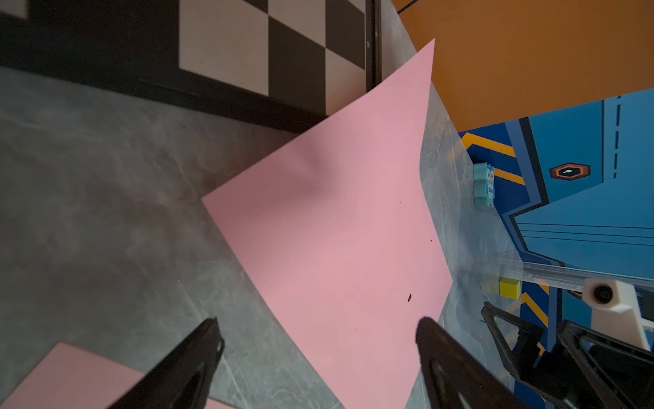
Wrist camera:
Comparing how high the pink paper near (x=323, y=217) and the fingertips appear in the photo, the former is higher.
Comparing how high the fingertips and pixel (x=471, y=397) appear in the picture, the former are higher.
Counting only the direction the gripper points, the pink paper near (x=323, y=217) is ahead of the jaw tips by 8.7 centimetres.
